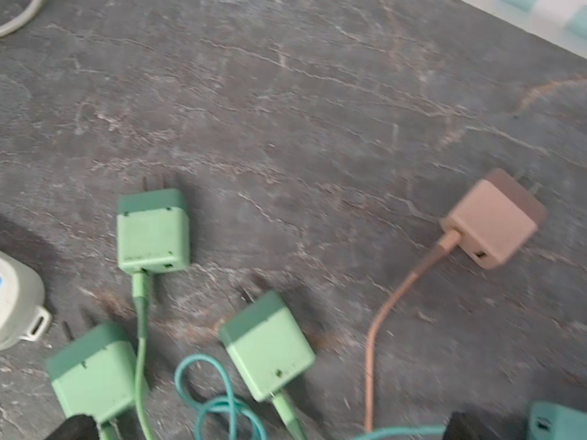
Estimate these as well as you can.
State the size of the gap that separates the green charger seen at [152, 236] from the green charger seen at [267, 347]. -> 4 cm
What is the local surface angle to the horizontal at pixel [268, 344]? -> 2 degrees
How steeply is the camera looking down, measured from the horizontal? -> 72 degrees
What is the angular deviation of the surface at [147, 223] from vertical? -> 89 degrees
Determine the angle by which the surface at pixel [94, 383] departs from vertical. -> 85 degrees
